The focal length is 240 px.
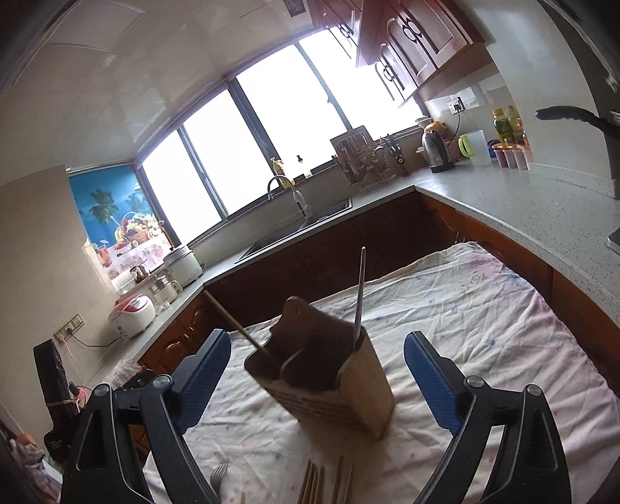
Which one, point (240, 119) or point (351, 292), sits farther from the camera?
point (240, 119)

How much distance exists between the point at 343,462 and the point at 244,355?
0.370 metres

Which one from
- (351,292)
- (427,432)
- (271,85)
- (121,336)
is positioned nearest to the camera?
(427,432)

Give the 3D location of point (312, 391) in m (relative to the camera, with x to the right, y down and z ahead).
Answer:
(-0.002, 0.121, 0.205)

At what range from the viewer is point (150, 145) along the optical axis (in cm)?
165.0

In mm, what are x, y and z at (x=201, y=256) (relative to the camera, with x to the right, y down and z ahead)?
(-1016, -79, 1976)

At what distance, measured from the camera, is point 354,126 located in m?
1.487

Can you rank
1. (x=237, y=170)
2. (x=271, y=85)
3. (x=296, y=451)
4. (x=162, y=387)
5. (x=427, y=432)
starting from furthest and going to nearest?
1. (x=237, y=170)
2. (x=271, y=85)
3. (x=296, y=451)
4. (x=427, y=432)
5. (x=162, y=387)

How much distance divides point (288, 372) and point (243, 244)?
1768 millimetres

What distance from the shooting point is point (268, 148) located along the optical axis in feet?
5.305

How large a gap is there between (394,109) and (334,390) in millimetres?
1818

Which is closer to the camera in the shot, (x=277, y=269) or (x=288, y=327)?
(x=288, y=327)

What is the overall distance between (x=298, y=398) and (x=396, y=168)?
1.430 meters

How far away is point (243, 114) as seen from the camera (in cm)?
151.8

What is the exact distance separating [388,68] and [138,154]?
2.292 metres

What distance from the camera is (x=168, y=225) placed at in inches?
76.89

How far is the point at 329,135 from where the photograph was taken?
1538mm

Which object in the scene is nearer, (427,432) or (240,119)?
(427,432)

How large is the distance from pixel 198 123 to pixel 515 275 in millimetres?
2219

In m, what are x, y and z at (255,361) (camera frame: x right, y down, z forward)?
(-0.071, 0.115, 0.265)

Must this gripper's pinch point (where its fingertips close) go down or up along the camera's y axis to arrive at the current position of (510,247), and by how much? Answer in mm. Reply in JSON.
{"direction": "up", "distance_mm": 75}

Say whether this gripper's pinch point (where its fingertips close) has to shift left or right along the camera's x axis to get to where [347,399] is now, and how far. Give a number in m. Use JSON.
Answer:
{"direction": "right", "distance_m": 0.027}

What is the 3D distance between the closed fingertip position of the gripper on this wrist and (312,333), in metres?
0.126

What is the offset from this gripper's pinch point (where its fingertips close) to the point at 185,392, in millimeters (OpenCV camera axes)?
(-47, 8, -63)

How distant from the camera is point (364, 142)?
131.5cm

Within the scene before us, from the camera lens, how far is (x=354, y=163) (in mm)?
1350

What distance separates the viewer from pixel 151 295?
1299 millimetres
